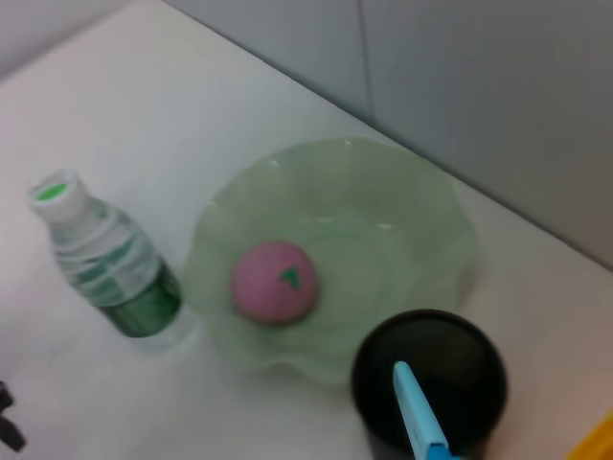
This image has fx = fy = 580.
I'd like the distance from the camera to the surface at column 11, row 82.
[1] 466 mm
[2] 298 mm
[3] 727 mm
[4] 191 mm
3
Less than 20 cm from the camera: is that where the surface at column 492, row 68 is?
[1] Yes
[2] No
2
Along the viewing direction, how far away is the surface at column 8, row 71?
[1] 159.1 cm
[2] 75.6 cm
2
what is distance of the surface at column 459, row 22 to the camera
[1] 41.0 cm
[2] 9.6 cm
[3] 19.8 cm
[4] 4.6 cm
1
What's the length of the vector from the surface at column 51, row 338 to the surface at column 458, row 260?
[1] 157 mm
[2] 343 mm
2
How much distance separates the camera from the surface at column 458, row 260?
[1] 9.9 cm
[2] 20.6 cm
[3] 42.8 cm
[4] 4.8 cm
3
